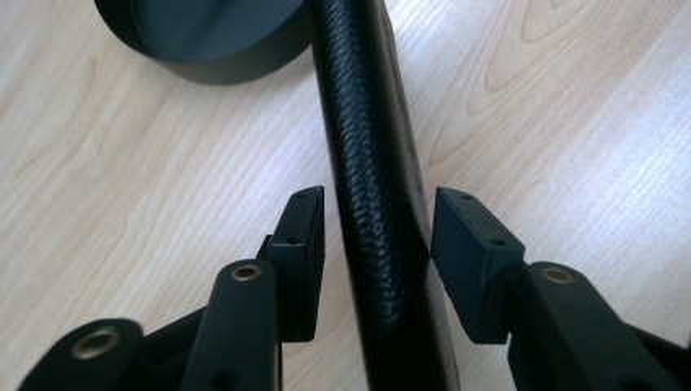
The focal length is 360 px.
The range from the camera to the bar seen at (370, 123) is 9.4 centimeters.
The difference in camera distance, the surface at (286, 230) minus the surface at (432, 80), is -10.2 centimeters.
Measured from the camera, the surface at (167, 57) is 22.1 centimeters away.
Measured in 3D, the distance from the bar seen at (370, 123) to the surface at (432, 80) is 10.7 centimeters.
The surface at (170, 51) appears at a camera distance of 22.2 centimeters.
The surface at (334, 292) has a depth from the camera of 18.7 centimeters.
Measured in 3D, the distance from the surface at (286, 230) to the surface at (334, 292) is 11.3 centimeters.
